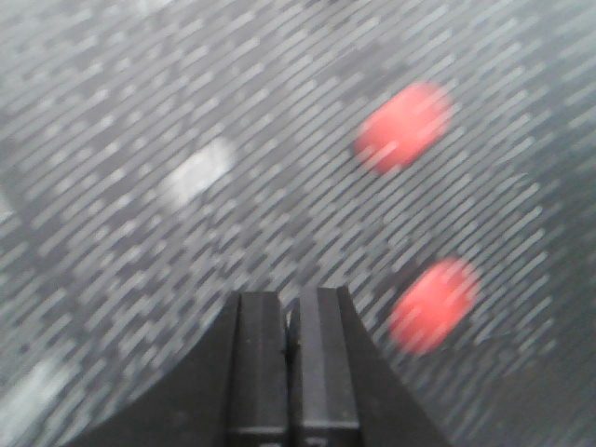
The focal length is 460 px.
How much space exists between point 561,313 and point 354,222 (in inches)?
6.43

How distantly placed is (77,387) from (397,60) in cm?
27.3

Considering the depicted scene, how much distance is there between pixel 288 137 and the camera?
277 mm

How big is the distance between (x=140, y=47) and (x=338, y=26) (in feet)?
0.38

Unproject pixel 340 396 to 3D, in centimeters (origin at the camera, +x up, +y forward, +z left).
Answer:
(-3.1, 7.6, -0.9)

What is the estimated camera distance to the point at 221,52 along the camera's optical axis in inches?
10.37

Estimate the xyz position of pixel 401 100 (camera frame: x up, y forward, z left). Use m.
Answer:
(0.061, 0.267, -0.066)

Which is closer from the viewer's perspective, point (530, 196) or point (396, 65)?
point (396, 65)

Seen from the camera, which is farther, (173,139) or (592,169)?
(592,169)

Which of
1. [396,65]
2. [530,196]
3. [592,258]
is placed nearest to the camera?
[396,65]

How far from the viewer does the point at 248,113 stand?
0.888 feet

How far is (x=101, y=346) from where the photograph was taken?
272 mm

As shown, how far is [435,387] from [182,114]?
24.1 cm

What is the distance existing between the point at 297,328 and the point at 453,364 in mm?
252

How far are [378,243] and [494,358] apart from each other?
0.384ft

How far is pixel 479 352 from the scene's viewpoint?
31.3 cm

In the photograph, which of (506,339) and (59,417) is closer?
(59,417)

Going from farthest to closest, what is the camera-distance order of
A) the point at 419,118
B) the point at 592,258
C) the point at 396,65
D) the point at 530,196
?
the point at 592,258 > the point at 530,196 > the point at 396,65 > the point at 419,118

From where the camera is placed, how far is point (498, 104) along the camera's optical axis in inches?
11.46

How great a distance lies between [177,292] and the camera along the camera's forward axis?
0.28 m

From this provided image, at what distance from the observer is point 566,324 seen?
323mm

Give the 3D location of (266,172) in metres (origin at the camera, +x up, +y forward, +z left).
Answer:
(0.020, 0.278, 0.013)

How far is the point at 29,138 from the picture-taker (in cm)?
25.1
